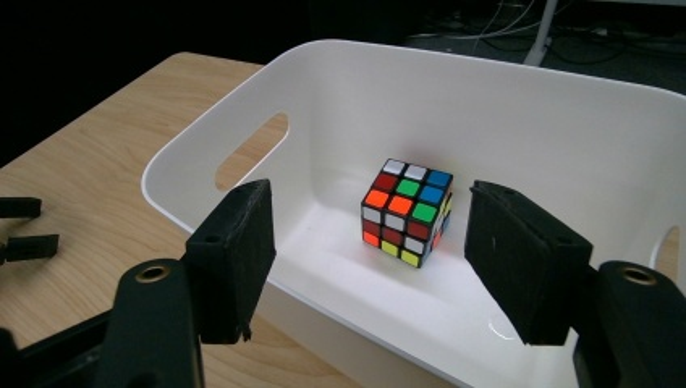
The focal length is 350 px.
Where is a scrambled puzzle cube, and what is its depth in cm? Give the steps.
Pixel: (408, 198)
Opposite edges: (385, 252), (427, 168)
Apparent span = √((427 - 385)² + (252 - 168)²) = 94 px
Real span ≈ 7.7 cm
Depth = focal length × real span / apparent span = 350 × 7.7 / 94 = 28.7 cm
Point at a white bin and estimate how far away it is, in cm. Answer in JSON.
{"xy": [573, 138], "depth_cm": 21.7}
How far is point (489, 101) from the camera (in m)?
0.234
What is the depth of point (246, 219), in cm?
8.1
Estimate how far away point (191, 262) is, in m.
0.070
